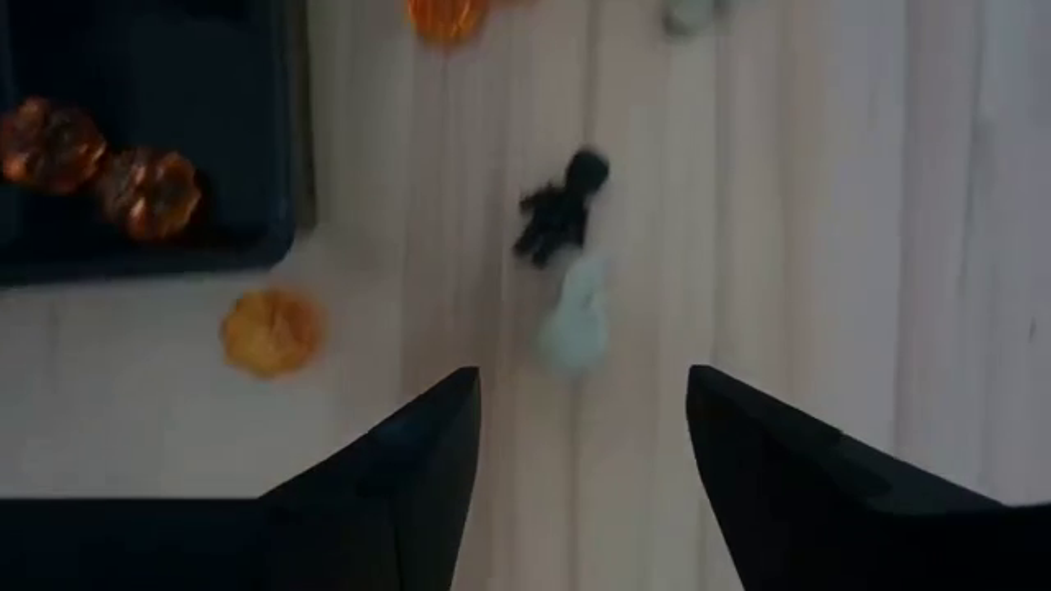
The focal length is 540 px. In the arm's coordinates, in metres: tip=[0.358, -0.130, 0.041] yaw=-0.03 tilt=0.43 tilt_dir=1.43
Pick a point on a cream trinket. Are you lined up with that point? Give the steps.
Cream trinket: pixel (573, 322)
Going straight down, the gripper lands at: (558, 374)
Gap right in the image: about 0.005 m
Gap up in the image: about 0.015 m
Image right, in the arm's axes = (cos(yaw), sin(yaw)) = (cos(-0.03), sin(-0.03)) = (1.000, -0.030)
Image up, in the arm's axes = (-sin(yaw), cos(yaw)) = (0.030, 1.000)
Move = gap right * image right + gap up * image up = 0.005 * (1.000, -0.030) + 0.015 * (0.030, 1.000) = (0.005, 0.015) m
Target = tip + move = (0.358, -0.130) + (0.005, 0.015) = (0.363, -0.115) m
Distance to move = sqrt(0.005^2 + 0.015^2) = 0.016 m
Lined up (within 0.02 m)? 0.016 < 0.02, so yes
